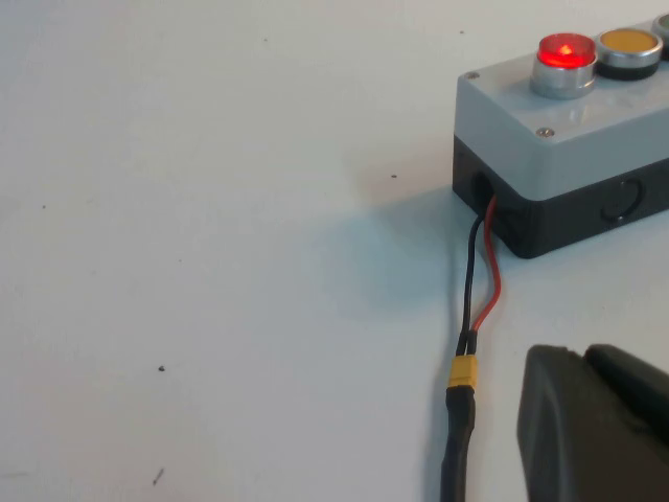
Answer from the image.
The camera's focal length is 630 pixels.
how far past the spot at pixel x=202, y=365 is the spot at pixel x=115, y=187, depth-wise
Roughly is fine. by 0.11 m
please estimate depth for the lit button seen at x=564, y=53
Roughly is fine. 0.27 m from the camera.
Is it the spot at pixel x=431, y=165 or the spot at pixel x=428, y=320 that's closer to the camera? Looks like the spot at pixel x=428, y=320.
From the camera's point of view, is the spot at pixel x=613, y=202 or the spot at pixel x=368, y=175 farther away? The spot at pixel x=368, y=175, by depth.
I want to know how far the yellow connector seen at x=460, y=372 is from the camera. Roughly is fine. It's roughly 0.26 m from the lens.
Checking: how far is the spot at pixel x=431, y=165 from the spot at pixel x=368, y=175? Roughly is fine. About 0.04 m.
